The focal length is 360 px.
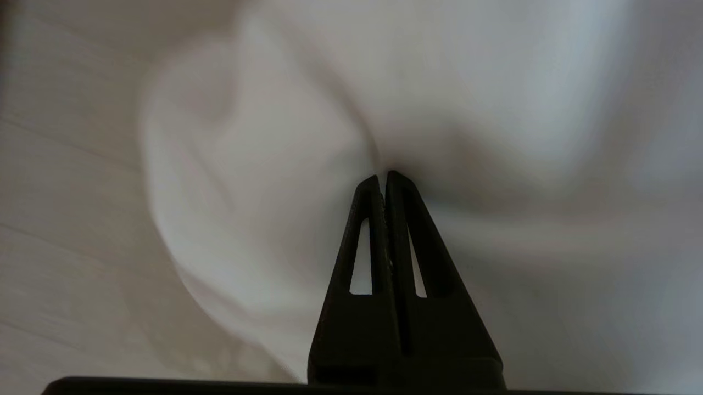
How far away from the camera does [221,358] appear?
0.70 meters

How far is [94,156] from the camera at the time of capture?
2.114 feet

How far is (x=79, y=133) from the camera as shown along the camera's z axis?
0.64 m

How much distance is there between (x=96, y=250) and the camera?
2.202 ft

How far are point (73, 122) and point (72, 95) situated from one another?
0.153 ft

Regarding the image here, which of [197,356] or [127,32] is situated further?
[197,356]

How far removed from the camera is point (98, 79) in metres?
0.62

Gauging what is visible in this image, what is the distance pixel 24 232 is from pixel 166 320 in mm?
306

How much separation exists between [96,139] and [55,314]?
355 millimetres

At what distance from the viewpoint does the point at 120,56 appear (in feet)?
2.01

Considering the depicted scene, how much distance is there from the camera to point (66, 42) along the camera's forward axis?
1.999 feet

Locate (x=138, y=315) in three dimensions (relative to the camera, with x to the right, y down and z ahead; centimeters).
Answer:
(-41.6, 22.3, 69.1)

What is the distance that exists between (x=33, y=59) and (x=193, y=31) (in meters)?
0.29

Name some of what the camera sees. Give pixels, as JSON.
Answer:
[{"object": "duvet", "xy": [264, 181]}]

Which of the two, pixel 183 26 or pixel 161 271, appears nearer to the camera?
pixel 183 26

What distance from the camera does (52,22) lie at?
605mm

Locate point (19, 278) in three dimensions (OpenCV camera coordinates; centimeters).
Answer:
(-63.6, 14.9, 68.0)
